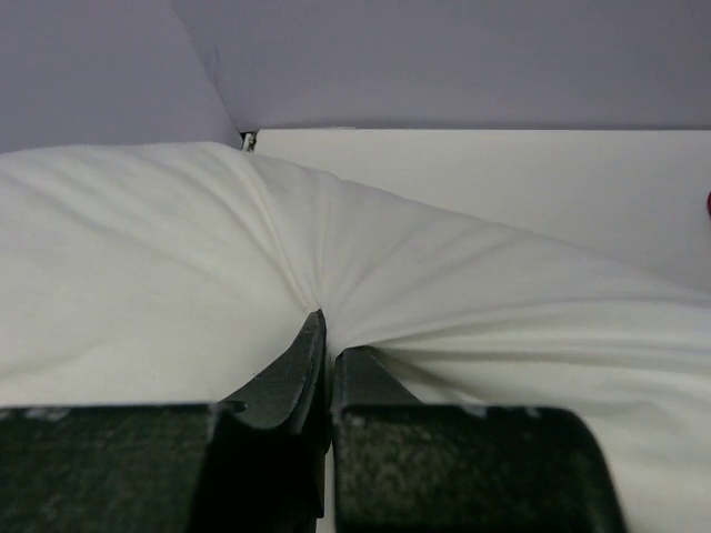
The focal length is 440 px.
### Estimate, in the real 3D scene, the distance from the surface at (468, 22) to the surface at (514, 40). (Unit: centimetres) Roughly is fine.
About 7 cm.

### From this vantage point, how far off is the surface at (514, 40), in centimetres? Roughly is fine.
About 56 cm.

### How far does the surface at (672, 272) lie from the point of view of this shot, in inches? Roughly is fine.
About 23 in.

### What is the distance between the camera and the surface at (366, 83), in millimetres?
About 659 mm.

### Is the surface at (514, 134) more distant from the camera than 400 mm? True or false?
True.

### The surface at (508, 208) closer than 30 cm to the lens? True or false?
False.

